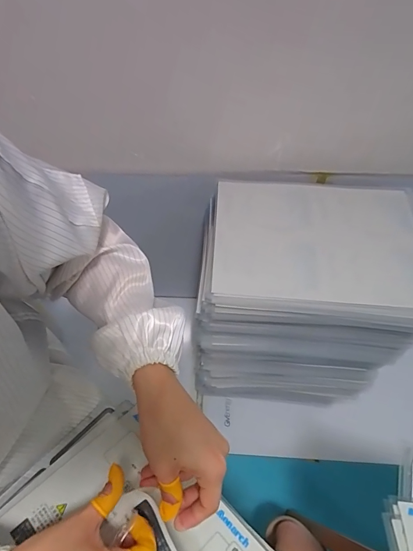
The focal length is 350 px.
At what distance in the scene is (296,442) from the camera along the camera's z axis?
119.8 cm

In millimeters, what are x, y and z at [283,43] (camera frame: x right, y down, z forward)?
(83, -257, 446)

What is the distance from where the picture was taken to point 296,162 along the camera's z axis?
810 millimetres

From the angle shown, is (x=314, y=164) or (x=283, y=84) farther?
(x=314, y=164)

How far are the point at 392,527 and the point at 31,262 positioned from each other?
1.472 feet

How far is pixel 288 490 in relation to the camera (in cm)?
89.2

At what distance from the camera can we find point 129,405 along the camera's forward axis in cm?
40.8

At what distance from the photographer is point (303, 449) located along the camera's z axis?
3.867ft

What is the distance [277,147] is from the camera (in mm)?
745

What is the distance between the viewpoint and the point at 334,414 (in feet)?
5.100

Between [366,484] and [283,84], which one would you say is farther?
[366,484]

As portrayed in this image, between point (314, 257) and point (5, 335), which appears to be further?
point (314, 257)

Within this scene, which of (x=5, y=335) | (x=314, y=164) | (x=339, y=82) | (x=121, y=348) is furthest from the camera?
(x=314, y=164)

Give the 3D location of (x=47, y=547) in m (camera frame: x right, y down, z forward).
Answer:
(-0.126, 0.217, 0.244)

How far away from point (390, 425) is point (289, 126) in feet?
4.348

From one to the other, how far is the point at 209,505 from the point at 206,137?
2.245ft

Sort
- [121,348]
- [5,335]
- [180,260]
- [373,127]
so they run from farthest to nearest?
[180,260] → [373,127] → [121,348] → [5,335]

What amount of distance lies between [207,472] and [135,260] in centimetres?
22.6

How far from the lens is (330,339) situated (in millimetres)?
706

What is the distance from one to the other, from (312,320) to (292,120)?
0.336m

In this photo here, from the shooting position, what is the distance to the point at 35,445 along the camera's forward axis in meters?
0.343

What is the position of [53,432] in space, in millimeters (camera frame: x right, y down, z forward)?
(-173, 177, 363)

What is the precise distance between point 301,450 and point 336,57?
1.126 m
